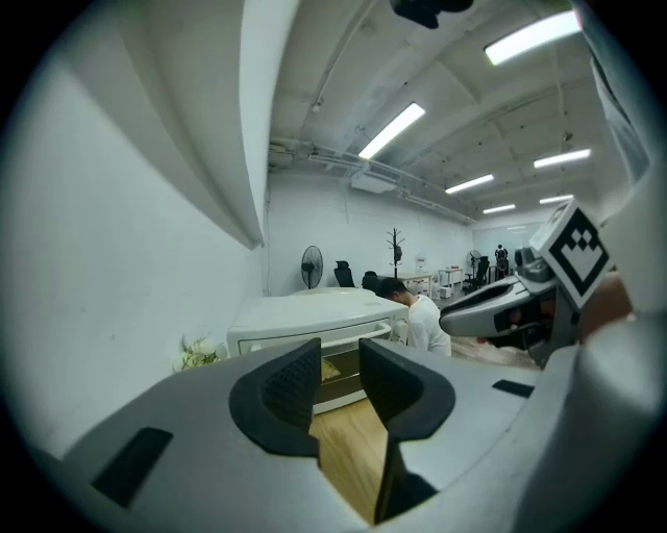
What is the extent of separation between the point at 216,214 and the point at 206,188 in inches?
6.65

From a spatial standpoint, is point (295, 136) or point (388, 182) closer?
point (295, 136)

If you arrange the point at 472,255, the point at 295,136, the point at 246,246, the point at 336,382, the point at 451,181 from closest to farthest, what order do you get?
the point at 336,382
the point at 246,246
the point at 295,136
the point at 451,181
the point at 472,255

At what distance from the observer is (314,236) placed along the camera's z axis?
327.2cm

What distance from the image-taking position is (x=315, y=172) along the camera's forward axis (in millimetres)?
3222

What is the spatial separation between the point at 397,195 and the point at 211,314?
172.38 inches

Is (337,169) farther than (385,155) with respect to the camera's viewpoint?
Yes

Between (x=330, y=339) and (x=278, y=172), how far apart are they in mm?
3653

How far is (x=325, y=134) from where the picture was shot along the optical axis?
7.154 feet

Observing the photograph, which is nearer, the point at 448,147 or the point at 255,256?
the point at 255,256

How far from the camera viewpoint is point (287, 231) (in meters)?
3.064

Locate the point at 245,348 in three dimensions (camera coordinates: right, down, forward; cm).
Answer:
(-16.5, 15.2, 24.0)

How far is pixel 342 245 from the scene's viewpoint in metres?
3.507

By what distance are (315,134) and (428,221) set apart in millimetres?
4291

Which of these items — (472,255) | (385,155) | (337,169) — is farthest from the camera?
(472,255)

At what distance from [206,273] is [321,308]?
0.501 m

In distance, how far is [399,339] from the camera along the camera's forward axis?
1.241ft

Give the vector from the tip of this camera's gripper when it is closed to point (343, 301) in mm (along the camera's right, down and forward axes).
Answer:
(12, 59, 354)

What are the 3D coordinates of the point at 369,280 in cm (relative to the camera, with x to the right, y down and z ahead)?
(63.4, 31.8, 300.7)

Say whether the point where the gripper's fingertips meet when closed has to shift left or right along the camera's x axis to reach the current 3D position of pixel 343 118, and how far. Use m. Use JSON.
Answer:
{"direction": "right", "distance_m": 0.088}

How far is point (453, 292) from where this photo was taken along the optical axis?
437.3 centimetres

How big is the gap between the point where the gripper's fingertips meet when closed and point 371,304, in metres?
0.329

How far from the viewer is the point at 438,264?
15.605 feet

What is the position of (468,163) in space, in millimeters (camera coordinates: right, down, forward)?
(3399, -2601, 2927)

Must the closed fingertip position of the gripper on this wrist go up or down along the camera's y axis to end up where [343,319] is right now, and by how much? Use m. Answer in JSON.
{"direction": "down", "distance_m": 0.062}

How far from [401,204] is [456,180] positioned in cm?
205.8

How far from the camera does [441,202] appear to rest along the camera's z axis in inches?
172.54
